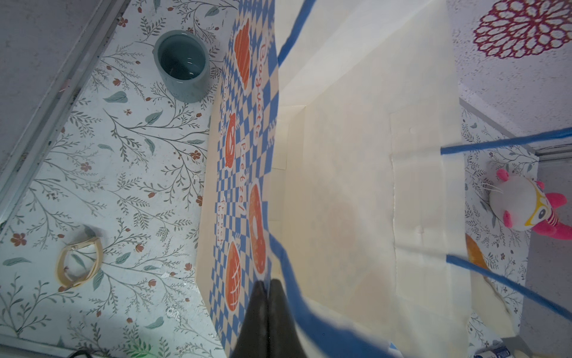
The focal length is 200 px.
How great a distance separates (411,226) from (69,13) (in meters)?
0.579

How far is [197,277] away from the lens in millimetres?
294

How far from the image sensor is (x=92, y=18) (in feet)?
1.124

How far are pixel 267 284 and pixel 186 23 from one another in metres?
0.454

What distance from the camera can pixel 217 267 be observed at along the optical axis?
0.180 meters

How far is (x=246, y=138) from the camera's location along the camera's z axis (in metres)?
0.128

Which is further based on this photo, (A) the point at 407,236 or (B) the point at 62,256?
(B) the point at 62,256

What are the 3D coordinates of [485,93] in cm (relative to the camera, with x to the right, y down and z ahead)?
(59.0, -21.4, 54.3)

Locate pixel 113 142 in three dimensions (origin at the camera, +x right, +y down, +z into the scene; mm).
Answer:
(-256, -53, 328)

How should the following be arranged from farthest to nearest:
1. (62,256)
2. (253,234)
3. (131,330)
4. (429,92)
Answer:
1. (131,330)
2. (62,256)
3. (429,92)
4. (253,234)

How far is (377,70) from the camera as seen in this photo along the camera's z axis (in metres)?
0.187

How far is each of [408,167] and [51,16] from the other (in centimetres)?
53.8

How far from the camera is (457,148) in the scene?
0.501 ft

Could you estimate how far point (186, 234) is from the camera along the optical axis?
13.56 inches

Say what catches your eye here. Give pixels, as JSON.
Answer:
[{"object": "paper bag", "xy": [340, 186]}]

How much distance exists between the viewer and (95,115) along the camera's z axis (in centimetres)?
32.6

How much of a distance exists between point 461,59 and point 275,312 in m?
0.702

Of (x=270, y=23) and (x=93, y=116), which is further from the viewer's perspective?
(x=93, y=116)
